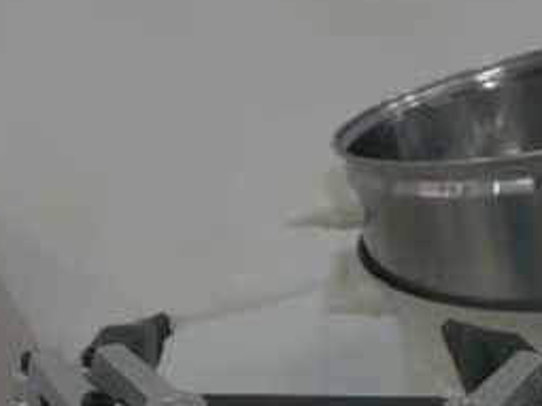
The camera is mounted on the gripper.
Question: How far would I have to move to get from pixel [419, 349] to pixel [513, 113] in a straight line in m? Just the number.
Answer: 0.217

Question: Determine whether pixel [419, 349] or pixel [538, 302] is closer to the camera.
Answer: pixel [538, 302]

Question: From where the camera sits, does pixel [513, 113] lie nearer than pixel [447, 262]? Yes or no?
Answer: no

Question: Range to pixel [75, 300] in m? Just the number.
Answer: 0.802

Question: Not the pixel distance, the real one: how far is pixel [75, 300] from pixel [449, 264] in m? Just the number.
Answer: 0.554

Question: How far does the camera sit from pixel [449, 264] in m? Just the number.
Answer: 0.351

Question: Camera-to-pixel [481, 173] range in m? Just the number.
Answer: 0.317

